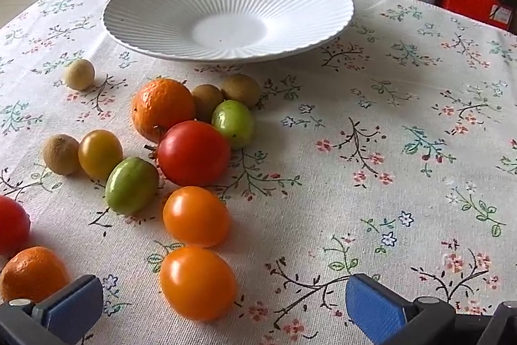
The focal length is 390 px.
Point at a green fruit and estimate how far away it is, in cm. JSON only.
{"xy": [135, 179], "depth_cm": 20.9}
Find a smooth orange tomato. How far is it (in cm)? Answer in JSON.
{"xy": [196, 281], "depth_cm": 16.6}
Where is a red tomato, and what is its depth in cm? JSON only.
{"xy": [193, 153], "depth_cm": 21.0}
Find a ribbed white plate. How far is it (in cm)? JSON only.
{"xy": [211, 8], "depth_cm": 34.9}
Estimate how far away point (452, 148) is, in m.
0.240
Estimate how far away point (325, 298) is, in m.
0.183
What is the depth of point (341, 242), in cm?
20.2
